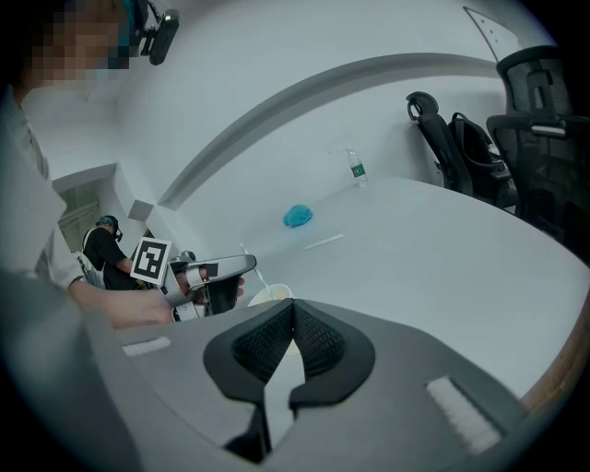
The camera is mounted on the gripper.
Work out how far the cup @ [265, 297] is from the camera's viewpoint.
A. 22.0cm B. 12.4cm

A.

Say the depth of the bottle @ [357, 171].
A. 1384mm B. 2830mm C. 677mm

C.

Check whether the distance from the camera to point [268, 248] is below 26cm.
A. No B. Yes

A.

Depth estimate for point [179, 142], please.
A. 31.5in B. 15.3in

A.

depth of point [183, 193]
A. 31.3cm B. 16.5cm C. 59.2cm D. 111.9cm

D.

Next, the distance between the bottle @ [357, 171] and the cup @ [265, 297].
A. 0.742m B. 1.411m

A.

